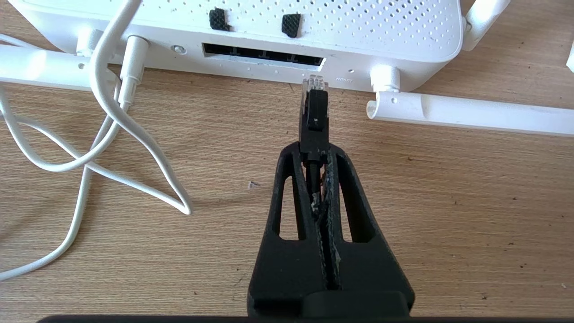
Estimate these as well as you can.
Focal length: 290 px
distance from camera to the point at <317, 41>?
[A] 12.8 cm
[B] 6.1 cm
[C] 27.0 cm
A
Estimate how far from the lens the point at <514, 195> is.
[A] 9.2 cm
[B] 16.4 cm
B
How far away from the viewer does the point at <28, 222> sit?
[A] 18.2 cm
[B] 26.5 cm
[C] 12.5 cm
C
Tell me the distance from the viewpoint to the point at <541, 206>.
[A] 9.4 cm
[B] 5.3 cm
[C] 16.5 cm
C
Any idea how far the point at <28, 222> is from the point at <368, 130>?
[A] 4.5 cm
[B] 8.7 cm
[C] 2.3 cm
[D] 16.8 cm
D
